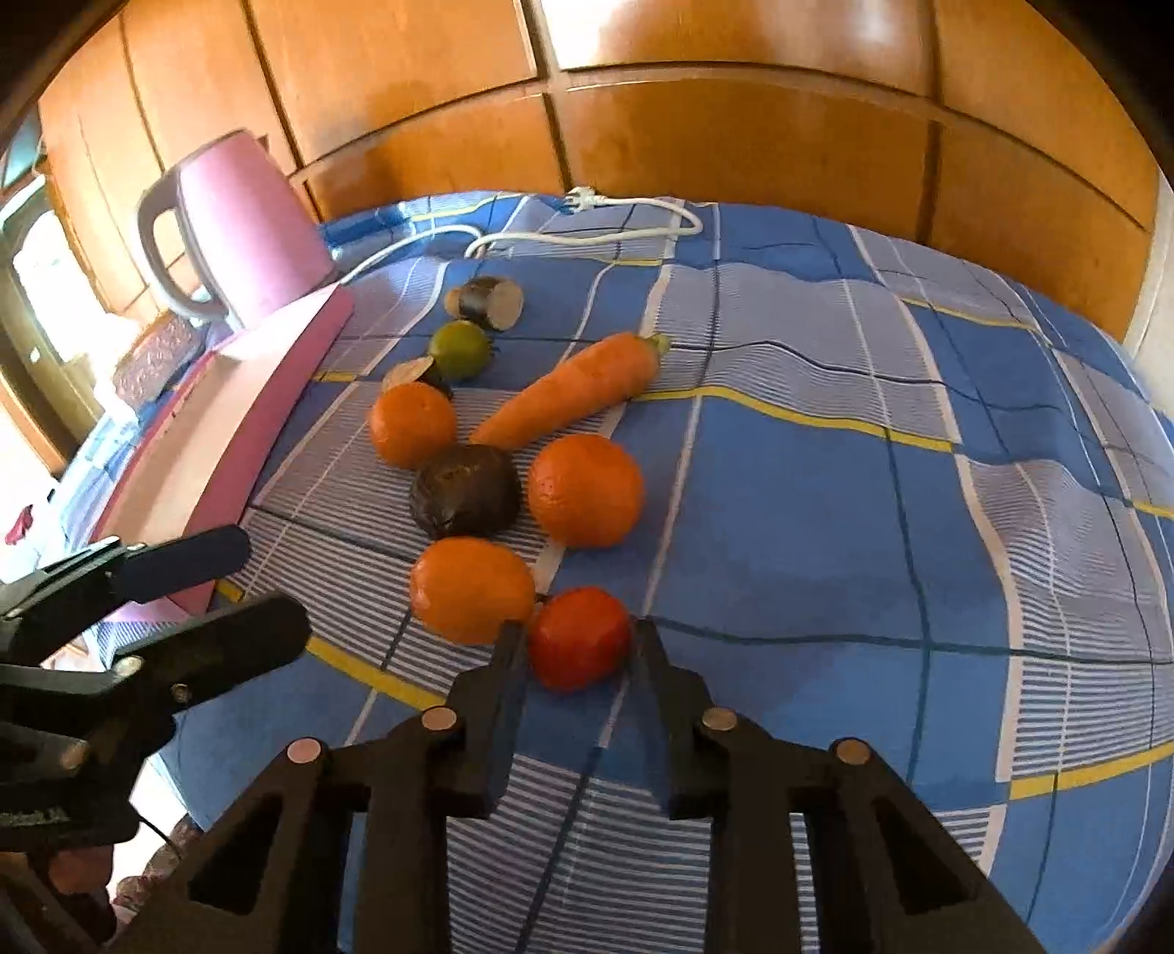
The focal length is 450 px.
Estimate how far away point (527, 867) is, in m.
0.09
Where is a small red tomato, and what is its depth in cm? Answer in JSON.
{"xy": [580, 637], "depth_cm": 11.5}
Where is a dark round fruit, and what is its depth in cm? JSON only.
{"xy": [464, 490], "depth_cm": 15.6}
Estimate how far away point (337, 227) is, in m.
0.46
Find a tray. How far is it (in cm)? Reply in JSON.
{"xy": [243, 433], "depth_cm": 19.8}
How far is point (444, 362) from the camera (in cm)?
22.0
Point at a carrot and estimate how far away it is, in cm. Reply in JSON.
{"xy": [573, 391], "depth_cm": 18.2}
